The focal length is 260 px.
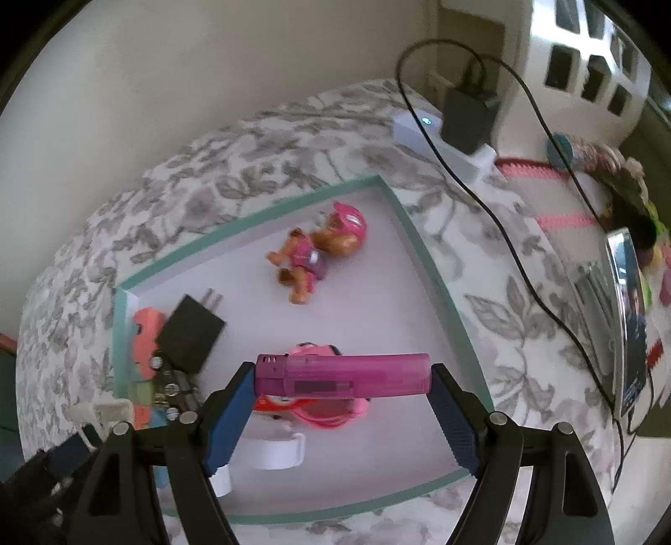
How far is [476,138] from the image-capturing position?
0.18 metres

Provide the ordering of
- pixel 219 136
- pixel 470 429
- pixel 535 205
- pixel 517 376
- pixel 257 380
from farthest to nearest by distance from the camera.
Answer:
pixel 219 136 > pixel 535 205 > pixel 517 376 > pixel 257 380 > pixel 470 429

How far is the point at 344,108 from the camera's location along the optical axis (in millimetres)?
304

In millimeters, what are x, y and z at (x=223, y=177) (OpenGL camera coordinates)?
(-138, 141, -261)

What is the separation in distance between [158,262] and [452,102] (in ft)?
1.02

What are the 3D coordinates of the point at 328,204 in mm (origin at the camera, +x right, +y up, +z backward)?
(-10, 80, -216)

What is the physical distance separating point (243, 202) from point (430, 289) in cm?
20.9

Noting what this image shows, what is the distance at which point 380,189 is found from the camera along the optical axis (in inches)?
8.24

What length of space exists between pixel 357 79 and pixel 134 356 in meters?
0.55

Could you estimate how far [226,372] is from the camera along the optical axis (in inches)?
7.26

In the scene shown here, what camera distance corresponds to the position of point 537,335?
0.531 feet

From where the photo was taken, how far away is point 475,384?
5.69 inches

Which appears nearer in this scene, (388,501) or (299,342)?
(388,501)

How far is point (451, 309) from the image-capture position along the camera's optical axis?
157 mm

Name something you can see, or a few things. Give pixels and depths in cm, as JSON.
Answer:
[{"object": "white block", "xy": [277, 451], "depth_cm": 12.6}, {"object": "pink lighter", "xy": [344, 374], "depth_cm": 10.7}, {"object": "tray", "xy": [436, 268], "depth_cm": 16.3}]

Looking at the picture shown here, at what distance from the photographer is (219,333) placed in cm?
19.7

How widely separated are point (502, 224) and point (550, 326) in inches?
4.10

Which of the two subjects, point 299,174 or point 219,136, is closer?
point 299,174
